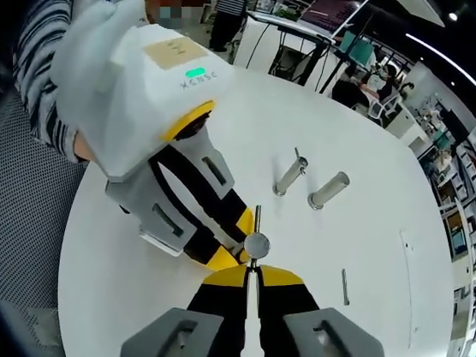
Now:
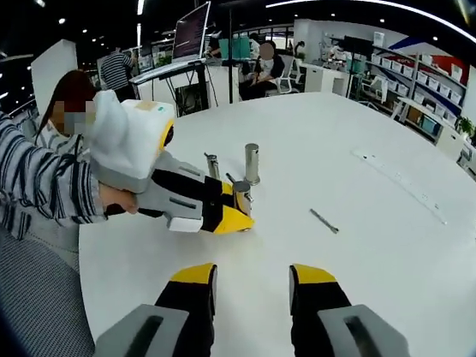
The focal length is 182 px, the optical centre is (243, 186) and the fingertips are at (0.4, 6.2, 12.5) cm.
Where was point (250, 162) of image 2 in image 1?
[329, 190]
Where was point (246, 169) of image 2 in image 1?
[320, 192]
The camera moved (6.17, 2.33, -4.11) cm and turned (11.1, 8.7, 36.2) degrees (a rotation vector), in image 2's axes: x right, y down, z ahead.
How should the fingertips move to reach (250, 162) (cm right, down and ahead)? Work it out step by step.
Match in image 1: (329, 190)
Lens distortion: too large to triangulate
Depth by eye ≈ 26.1 cm
Right of the camera = (x − centre x) × depth ÷ focal length = (250 − 243) × 26.1 ÷ 182 = 1.0 cm
Down from the camera = (y − centre y) × depth ÷ focal length = (162 − 186) × 26.1 ÷ 182 = -3.4 cm
Offset = (right, down, depth) − fingertips = (1.0, -3.4, 26.1) − (0.4, 6.2, 12.5) = (0.6, -9.6, 13.6) cm
Would closing now pinch that exact spot? no
